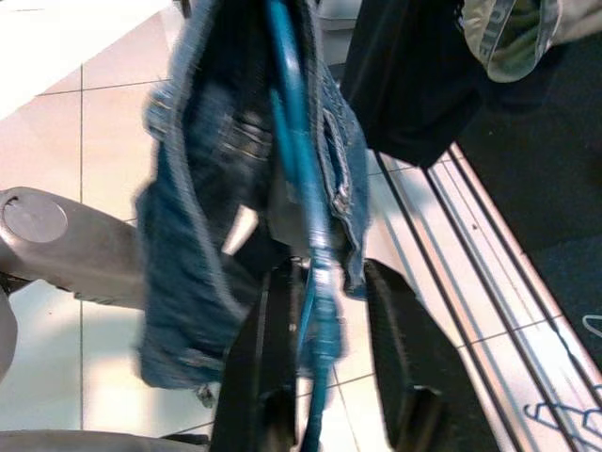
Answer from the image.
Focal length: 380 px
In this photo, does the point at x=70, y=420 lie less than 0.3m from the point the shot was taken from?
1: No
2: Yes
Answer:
1
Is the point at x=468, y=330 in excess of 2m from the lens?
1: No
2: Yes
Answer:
1
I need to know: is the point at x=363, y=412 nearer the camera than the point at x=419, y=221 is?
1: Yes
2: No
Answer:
1
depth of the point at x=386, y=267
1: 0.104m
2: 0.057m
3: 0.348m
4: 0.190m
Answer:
1
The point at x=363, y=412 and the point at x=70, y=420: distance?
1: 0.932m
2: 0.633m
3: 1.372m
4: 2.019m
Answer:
2
